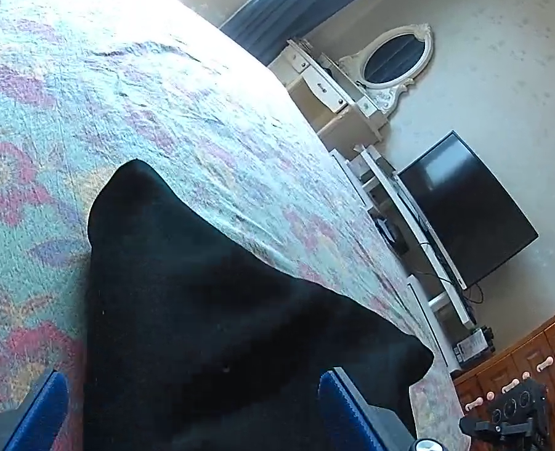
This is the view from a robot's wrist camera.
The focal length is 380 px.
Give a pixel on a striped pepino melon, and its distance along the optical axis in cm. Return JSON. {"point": null, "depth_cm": null}
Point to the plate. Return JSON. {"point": null}
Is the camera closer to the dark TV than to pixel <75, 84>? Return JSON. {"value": false}
